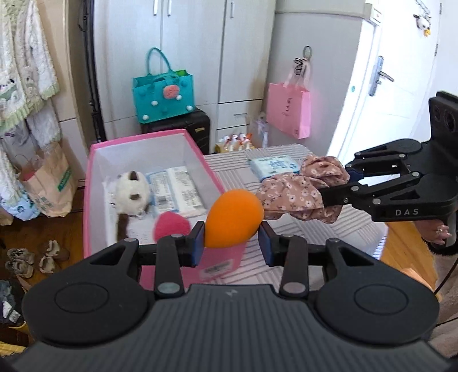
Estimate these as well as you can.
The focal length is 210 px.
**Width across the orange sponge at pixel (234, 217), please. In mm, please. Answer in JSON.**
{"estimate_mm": 39}

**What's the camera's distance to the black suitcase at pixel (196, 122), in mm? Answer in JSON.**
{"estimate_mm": 1056}

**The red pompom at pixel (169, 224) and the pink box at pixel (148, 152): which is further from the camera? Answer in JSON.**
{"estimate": "pink box"}

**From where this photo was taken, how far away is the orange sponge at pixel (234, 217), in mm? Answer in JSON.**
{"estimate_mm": 141}

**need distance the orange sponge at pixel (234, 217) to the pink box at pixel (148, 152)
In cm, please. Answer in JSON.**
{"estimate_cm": 35.4}

